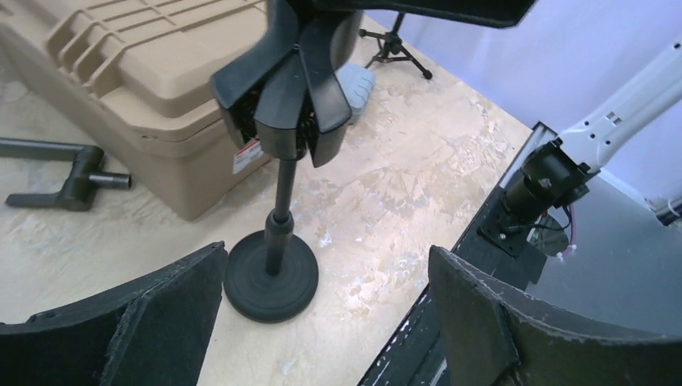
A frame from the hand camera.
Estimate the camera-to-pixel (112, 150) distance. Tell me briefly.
The camera is 16.6 inches from pixel (112, 150).
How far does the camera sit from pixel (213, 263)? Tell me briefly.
It's roughly 5.1 inches from the lens.
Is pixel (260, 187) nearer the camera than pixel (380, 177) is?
Yes
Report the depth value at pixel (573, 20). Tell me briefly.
Approximately 24.8 inches.
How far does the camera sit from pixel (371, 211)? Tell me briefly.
Maybe 20.2 inches.
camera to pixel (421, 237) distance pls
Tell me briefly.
The camera is 20.0 inches from pixel (421, 237).
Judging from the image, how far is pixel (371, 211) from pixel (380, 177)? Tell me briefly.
My estimate is 2.8 inches.
